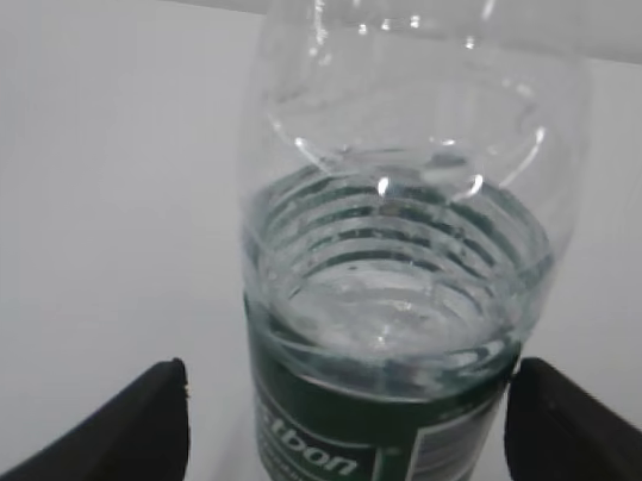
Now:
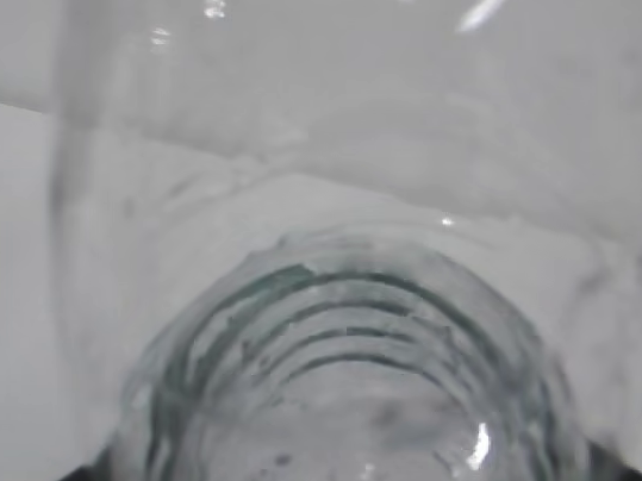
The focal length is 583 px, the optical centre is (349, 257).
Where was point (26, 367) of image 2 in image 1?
out of view
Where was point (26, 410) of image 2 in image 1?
out of view
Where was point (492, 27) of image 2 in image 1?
out of view
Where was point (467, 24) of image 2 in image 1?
out of view
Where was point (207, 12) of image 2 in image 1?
out of view
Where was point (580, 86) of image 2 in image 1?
out of view
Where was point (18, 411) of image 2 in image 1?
out of view
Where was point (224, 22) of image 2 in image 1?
out of view
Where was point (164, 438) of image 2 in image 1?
on the gripper
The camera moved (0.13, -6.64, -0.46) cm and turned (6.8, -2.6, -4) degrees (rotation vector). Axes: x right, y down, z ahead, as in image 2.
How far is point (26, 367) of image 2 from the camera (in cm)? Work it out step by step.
In image 1: out of view, so can't triangulate
Estimated depth ≈ 28.3 cm
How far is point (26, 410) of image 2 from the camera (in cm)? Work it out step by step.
In image 1: out of view, so can't triangulate
Estimated depth ≈ 26.3 cm
